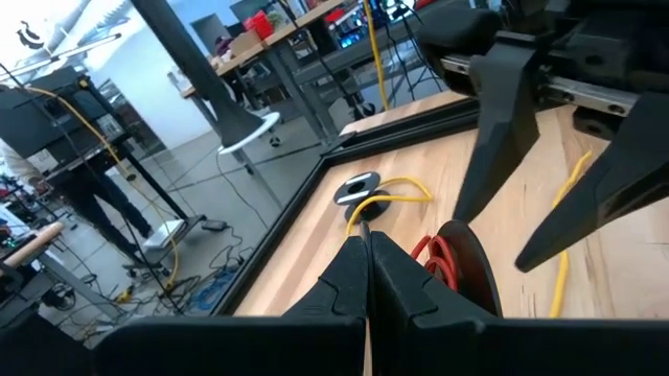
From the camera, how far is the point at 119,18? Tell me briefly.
Roughly 4.84 meters from the viewpoint.

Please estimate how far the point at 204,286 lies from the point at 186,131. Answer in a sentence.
The distance is about 4.11 meters.

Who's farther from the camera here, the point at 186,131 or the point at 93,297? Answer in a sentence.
My answer is the point at 186,131.

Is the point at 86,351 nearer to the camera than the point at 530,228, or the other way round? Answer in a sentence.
The point at 530,228 is closest.

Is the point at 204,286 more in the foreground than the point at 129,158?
Yes.

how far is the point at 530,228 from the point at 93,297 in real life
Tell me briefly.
Roughly 2.58 meters in a straight line.

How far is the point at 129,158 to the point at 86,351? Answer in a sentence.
That's roughly 1.24 meters.

